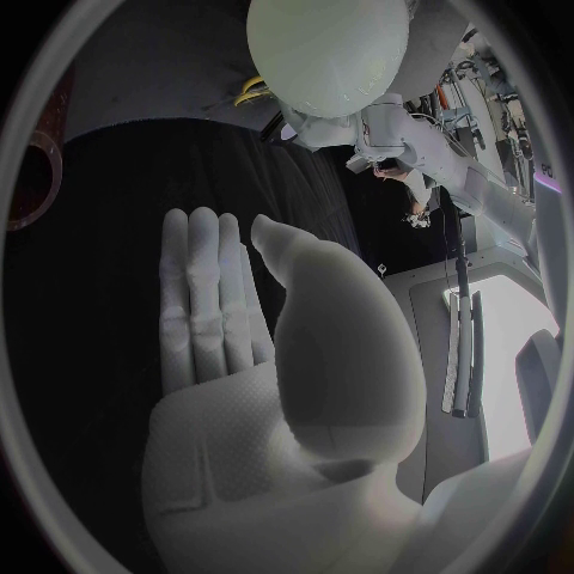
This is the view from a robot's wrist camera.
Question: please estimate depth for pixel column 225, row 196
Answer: It's roughly 63.2 cm from the lens.

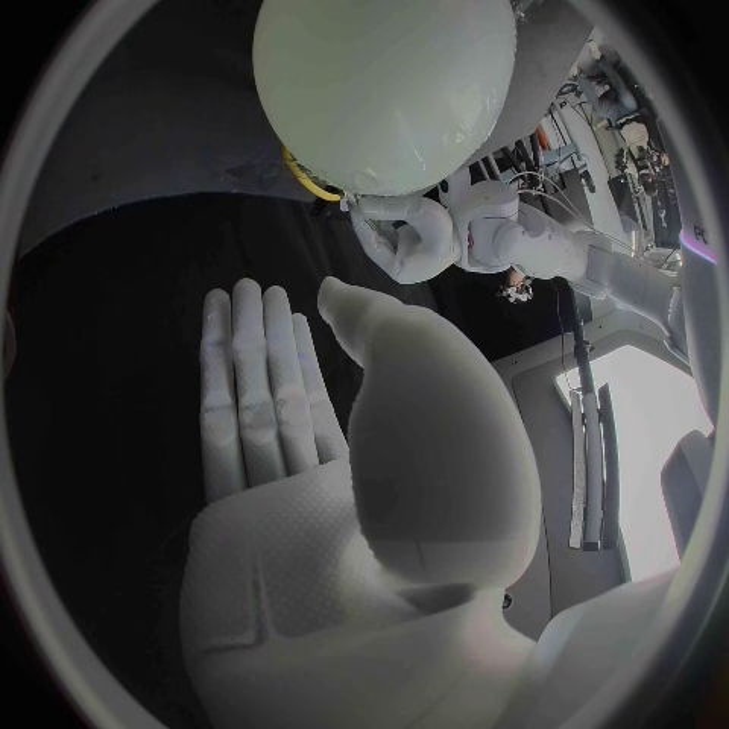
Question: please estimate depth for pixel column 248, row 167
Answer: It's roughly 19.3 cm from the lens.

